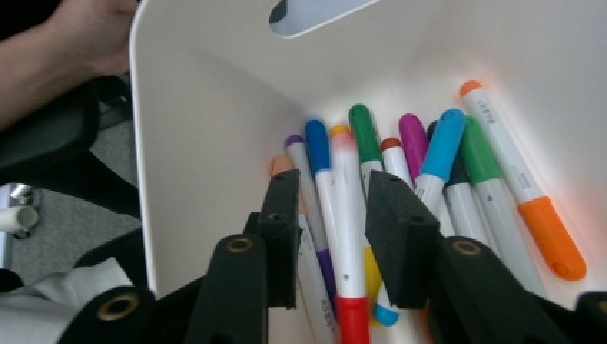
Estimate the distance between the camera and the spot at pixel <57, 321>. 0.283 m
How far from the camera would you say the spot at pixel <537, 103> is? 0.182 m
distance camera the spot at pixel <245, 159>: 0.170 m
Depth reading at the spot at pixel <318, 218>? 0.206 m
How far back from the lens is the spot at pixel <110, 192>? 0.424 m
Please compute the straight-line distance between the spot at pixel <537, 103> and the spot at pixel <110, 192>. 0.475 m
